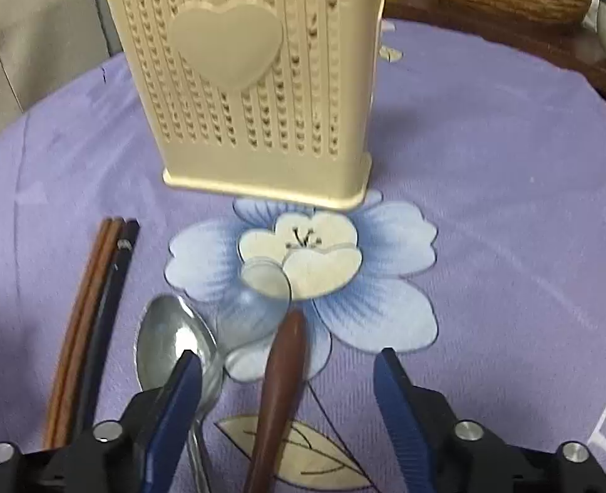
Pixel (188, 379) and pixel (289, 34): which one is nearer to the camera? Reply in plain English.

In the comparison between pixel (188, 379) and pixel (289, 34), the closer to the camera is pixel (188, 379).

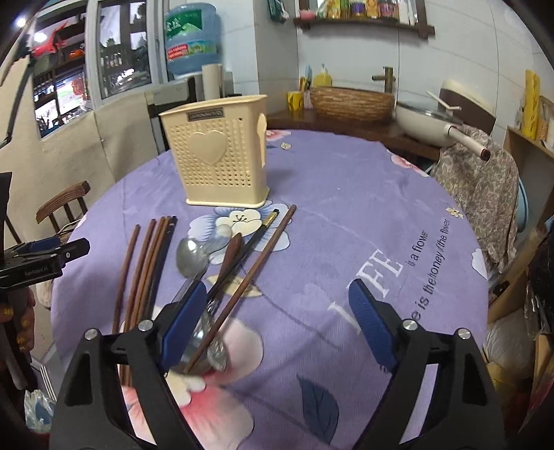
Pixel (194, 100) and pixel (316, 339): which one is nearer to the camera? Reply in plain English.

In the comparison between pixel (194, 100) and pixel (316, 339), the closer to the camera is pixel (316, 339).

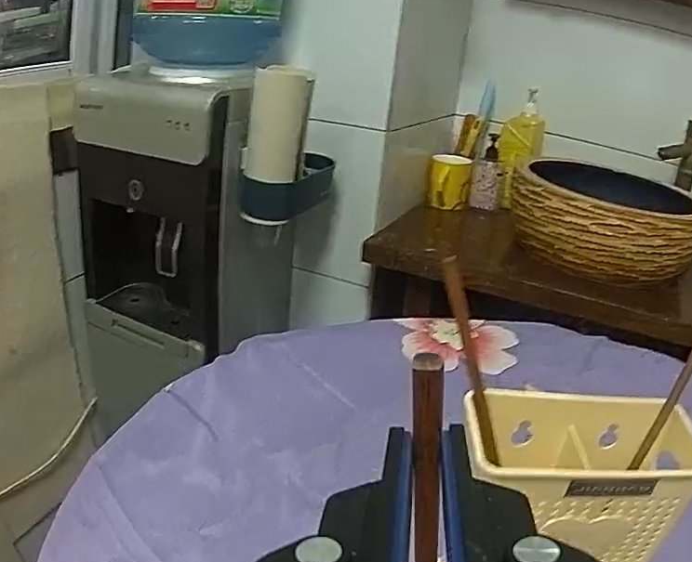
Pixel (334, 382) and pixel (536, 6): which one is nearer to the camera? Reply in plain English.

In the comparison between pixel (334, 382) and pixel (536, 6), the closer to the camera is pixel (334, 382).

